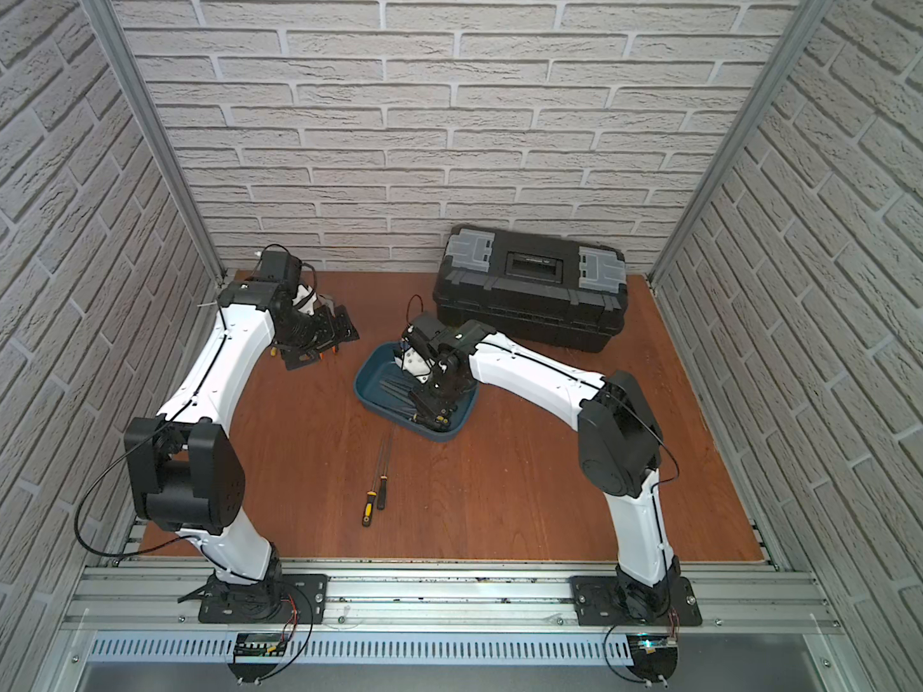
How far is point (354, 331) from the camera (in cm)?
76.8
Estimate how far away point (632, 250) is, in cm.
121.6
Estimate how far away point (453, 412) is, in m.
0.968
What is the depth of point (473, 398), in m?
0.927
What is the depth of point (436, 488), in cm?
87.9
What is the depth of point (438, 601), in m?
0.768
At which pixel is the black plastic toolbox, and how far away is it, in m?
(540, 290), 0.972 m
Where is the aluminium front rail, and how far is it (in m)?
(401, 614), 0.745 m
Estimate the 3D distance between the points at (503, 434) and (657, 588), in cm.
37.4
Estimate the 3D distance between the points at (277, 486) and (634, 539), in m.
0.616
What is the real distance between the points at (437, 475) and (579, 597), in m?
0.305
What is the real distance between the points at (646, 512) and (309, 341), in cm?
53.5
